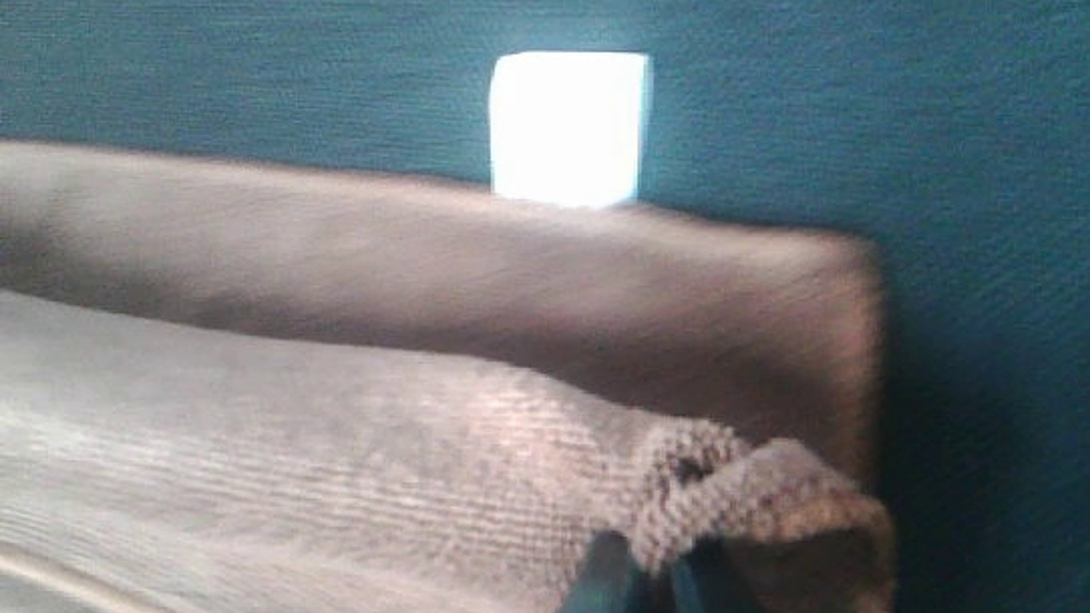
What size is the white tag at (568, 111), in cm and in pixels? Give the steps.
Physical size ≈ 2.2 cm
Opposite edges: (567, 206), (570, 53)
Apparent size = √((570 - 567)² + (206 - 53)²) = 153 px
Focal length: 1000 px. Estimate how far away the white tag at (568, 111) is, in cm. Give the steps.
Distance = focal length · physical size / apparent size = 1000 · 2.2 / 153 = 14.4 cm
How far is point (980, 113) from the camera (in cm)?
12.2
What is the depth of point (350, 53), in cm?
16.5
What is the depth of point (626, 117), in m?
0.143
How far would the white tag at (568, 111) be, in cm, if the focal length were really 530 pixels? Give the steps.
Distance = focal length · physical size / apparent size = 530 · 2.2 / 153 = 7.6 cm
